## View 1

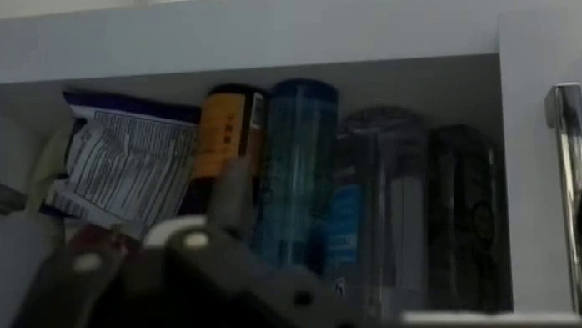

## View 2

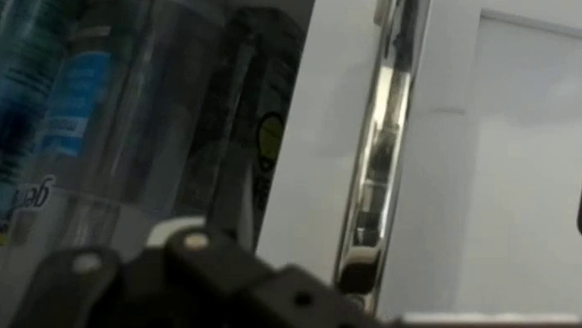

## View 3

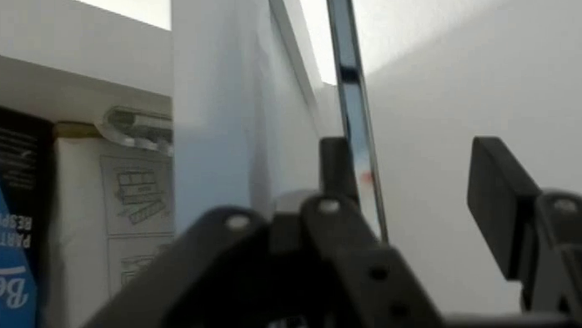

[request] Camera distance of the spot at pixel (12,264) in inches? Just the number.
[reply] 16.3
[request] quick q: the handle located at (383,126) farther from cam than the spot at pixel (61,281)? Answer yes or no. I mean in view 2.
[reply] yes
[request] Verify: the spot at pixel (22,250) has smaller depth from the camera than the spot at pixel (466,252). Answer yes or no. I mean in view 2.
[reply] no
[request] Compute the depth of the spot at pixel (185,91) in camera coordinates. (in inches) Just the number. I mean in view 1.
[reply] 16.7
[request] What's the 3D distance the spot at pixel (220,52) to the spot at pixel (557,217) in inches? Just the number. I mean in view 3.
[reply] 3.7
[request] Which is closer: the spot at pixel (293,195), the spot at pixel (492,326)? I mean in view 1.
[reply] spot at pixel (492,326)
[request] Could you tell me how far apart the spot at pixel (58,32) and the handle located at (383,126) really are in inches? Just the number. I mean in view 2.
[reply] 6.5
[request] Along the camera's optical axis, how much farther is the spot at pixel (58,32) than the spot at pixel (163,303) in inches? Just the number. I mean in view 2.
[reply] 6.0
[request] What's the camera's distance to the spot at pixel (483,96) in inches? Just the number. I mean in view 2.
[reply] 8.0
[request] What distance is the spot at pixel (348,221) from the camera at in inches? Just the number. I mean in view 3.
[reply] 4.8
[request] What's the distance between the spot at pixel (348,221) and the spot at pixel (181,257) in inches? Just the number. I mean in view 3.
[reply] 1.3
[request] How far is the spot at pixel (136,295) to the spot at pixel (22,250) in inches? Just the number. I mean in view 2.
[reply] 7.6
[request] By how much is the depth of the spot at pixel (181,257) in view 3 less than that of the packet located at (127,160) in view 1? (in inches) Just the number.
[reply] 13.5
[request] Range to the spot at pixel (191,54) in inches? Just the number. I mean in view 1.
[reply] 15.8
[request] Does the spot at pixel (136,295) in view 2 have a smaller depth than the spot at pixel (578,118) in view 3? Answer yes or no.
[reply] yes
